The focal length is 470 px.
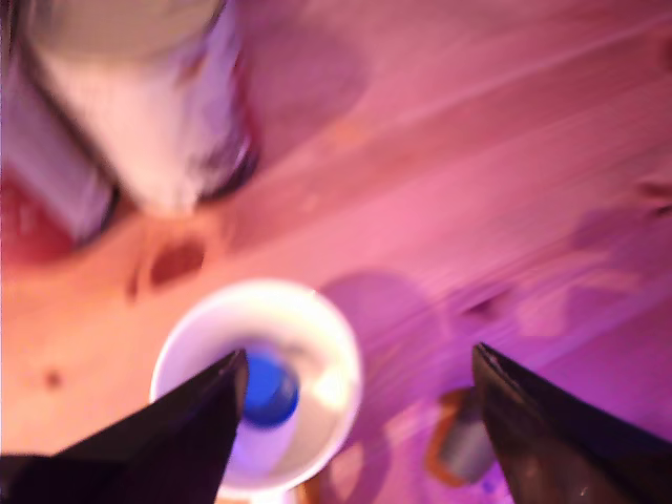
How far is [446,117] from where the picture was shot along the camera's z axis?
343 mm

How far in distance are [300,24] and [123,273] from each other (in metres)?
0.24

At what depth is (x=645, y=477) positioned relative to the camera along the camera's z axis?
62mm

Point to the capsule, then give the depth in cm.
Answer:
(462, 446), 24.4 cm

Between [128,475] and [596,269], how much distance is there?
0.29m

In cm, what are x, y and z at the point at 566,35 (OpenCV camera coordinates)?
(18.0, -17.5, 37.7)

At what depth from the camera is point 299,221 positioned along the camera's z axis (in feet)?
1.01

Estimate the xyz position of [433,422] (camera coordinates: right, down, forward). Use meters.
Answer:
(0.051, 0.090, 0.256)

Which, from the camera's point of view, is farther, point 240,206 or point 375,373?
point 240,206

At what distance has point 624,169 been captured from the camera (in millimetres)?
324

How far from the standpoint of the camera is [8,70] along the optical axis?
207 millimetres

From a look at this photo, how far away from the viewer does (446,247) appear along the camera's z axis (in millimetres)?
300

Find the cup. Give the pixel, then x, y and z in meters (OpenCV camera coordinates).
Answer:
(315, 347), at (-0.011, 0.042, 0.217)

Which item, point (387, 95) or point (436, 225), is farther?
point (387, 95)

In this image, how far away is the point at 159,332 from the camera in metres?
0.28

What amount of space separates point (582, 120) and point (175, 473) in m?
0.35

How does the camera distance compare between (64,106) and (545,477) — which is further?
(64,106)

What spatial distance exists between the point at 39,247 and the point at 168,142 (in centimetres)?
9.9

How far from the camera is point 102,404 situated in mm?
260
